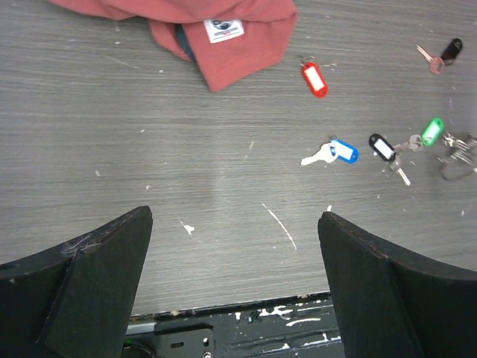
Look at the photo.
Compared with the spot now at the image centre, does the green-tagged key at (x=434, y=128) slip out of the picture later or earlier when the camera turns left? earlier
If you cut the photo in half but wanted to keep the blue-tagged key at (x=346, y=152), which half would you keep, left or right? right
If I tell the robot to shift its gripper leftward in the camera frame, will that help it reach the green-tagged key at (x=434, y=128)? no
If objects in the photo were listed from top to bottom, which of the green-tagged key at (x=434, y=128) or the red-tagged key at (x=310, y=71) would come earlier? the red-tagged key
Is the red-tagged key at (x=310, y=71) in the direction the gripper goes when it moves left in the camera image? no
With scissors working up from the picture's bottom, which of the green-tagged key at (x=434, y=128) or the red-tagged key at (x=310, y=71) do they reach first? the green-tagged key
